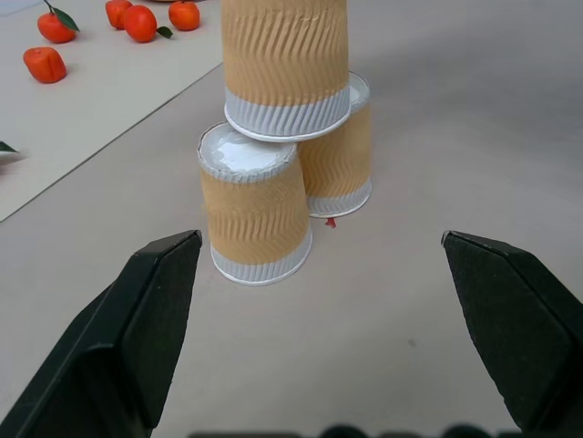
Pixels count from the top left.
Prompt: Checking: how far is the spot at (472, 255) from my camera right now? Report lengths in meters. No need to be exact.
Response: 0.09m

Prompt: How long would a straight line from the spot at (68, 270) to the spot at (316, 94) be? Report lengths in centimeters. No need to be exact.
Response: 21cm

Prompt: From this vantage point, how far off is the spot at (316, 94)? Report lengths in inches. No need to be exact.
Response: 7in

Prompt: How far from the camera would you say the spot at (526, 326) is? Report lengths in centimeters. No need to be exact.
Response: 7cm

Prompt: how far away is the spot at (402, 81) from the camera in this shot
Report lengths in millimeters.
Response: 394mm

